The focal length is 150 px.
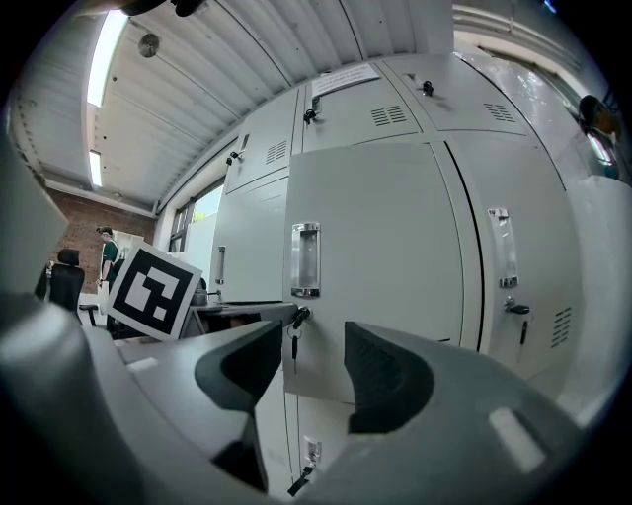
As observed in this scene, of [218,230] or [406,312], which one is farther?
[218,230]

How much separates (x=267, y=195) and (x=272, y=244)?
0.404 feet

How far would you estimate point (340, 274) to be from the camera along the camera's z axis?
0.631 ft

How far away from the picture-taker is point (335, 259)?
0.198 m

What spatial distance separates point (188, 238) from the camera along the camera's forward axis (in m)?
2.242

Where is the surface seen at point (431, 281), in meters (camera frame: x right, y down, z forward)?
(0.141, 0.039, 0.149)

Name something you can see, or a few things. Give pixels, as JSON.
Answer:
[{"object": "handle", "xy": [306, 257]}, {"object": "key", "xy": [293, 324]}]

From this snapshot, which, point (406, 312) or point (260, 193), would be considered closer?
point (406, 312)

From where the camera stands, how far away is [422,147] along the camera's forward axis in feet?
0.637

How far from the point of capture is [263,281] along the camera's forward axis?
0.962 feet

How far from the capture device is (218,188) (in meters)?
2.058

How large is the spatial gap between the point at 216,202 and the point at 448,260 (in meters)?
2.579

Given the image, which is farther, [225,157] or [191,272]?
[225,157]

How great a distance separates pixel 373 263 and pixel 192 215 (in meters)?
3.320

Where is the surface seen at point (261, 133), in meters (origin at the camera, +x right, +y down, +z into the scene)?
(-0.176, -0.390, 0.415)

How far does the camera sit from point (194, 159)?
1791mm

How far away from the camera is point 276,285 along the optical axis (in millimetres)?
276

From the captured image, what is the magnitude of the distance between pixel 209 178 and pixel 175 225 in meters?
1.919
